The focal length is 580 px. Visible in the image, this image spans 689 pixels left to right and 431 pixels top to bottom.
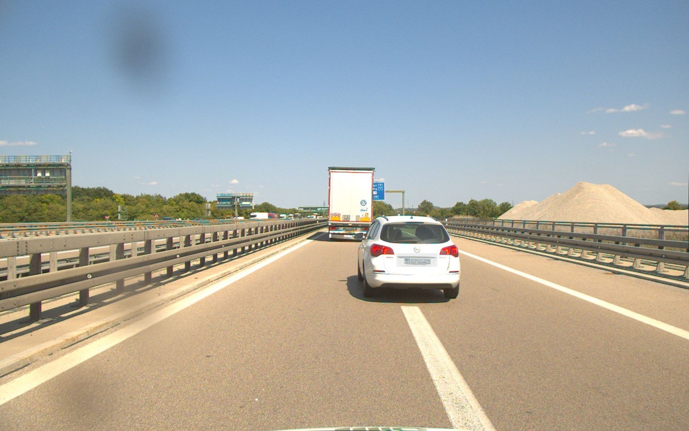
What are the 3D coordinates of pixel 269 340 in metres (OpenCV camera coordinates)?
(-0.98, 1.49, 7.06)

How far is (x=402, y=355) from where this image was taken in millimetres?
6355

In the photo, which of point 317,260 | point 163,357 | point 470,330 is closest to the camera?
point 163,357

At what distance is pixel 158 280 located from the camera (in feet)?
40.6

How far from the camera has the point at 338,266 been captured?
56.1ft

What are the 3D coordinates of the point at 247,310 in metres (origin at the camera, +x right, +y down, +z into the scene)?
(-1.63, 1.48, 9.21)

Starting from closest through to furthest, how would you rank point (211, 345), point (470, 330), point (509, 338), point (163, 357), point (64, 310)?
1. point (163, 357)
2. point (211, 345)
3. point (509, 338)
4. point (470, 330)
5. point (64, 310)

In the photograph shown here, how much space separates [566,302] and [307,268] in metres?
7.84

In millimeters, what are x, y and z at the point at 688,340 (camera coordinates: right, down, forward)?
(4271, 1543, 7304)

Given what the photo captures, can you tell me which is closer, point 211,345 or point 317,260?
point 211,345

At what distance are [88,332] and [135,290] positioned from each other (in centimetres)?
382

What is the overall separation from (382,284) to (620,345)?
12.6 feet

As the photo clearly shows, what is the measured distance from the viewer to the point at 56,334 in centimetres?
694

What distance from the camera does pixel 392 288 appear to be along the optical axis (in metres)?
9.29

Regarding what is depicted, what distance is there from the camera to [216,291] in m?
11.4

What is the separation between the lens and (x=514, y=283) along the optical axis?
43.7 feet

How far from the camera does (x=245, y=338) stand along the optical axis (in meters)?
7.15

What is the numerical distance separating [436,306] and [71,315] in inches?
222

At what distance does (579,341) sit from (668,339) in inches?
48.6

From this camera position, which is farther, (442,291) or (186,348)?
(442,291)

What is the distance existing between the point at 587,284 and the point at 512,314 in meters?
4.95

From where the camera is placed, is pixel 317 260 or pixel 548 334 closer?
pixel 548 334

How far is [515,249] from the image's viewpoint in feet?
88.2
